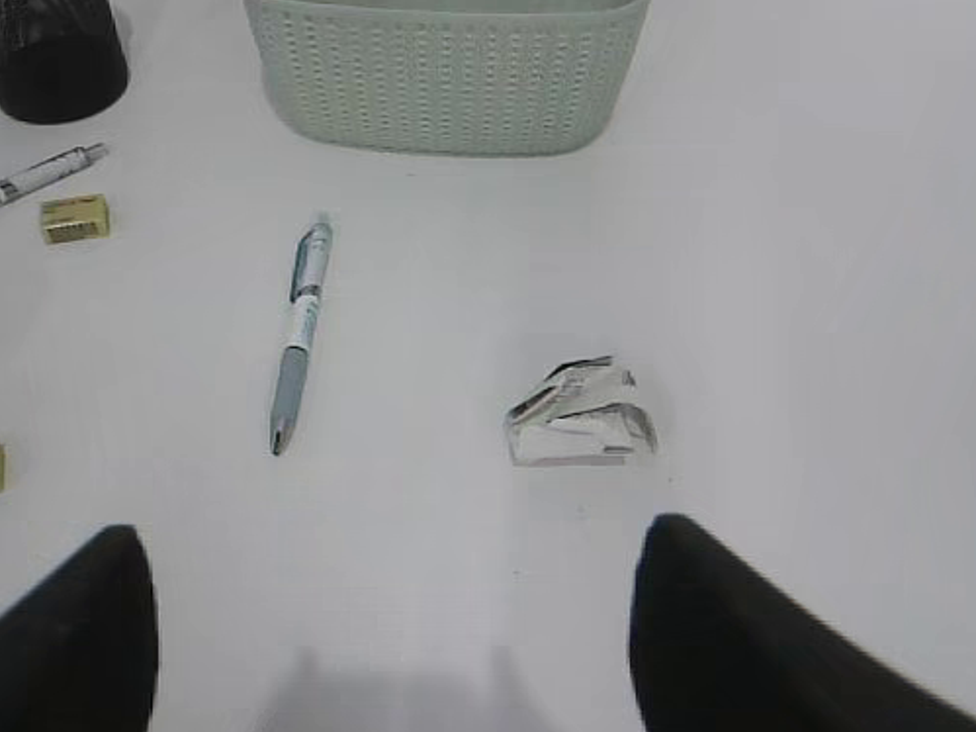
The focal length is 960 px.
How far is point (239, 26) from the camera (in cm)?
59.6
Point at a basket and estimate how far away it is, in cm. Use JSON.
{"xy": [444, 65], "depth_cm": 46.9}
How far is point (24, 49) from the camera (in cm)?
51.2
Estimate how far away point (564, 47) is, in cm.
45.5
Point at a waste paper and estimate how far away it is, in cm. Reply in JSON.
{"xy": [583, 417], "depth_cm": 40.2}
